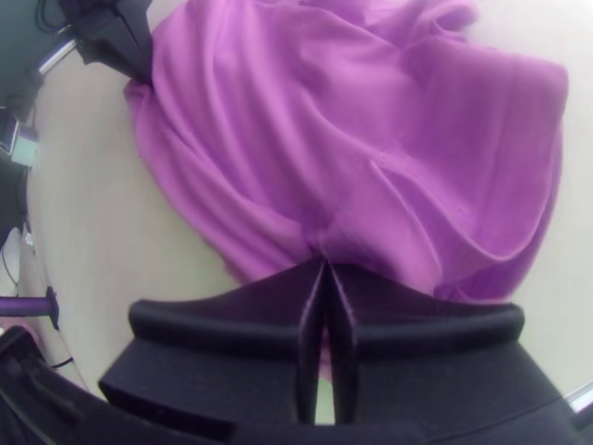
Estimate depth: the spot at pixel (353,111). Around 4.1 inches.
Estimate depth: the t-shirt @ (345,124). Around 4.1 inches.
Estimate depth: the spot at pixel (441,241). Around 3.4 inches.
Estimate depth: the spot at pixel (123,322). Around 8.4 inches.
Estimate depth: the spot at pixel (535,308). Around 4.1 inches.
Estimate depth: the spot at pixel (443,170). Around 3.7 inches.
